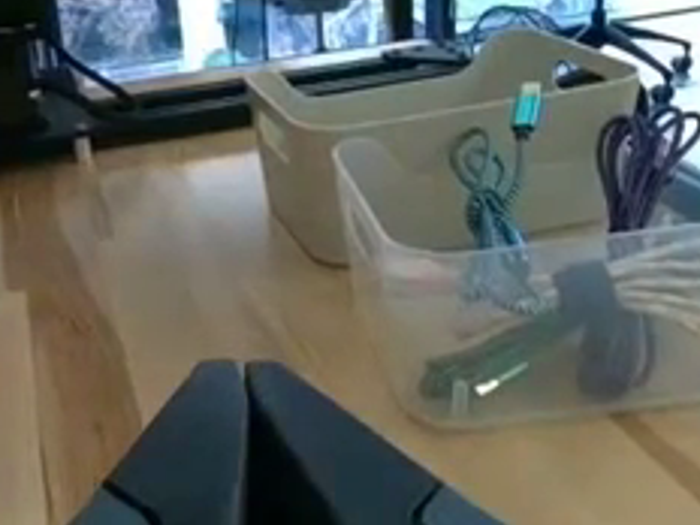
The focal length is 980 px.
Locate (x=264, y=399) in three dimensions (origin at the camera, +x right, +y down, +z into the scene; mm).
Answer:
(-9, 13, 94)

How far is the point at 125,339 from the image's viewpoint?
1.546 ft

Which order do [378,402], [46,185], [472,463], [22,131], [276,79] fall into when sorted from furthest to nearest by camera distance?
[22,131]
[46,185]
[276,79]
[378,402]
[472,463]

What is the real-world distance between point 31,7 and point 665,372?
488mm

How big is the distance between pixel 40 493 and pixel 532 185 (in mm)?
298

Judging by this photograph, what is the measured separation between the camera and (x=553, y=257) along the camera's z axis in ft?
1.199

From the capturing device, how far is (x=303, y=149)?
0.510 metres

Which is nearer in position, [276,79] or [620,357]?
[620,357]

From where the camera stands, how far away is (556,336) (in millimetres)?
385

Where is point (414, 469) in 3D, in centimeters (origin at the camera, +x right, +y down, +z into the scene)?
(0.5, 1.6, 8.1)

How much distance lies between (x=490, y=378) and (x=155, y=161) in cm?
38.2

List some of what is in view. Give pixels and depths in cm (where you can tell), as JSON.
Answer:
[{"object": "white bin", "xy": [387, 134], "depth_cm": 48.8}, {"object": "clear bin", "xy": [595, 276]}]

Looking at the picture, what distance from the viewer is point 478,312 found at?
373 millimetres

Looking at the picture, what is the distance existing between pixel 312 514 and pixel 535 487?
31.3 cm

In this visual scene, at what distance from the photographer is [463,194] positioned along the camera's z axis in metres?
0.515

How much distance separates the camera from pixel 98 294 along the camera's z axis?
0.514m

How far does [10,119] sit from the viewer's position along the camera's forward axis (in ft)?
2.306

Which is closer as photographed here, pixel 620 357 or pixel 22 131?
pixel 620 357
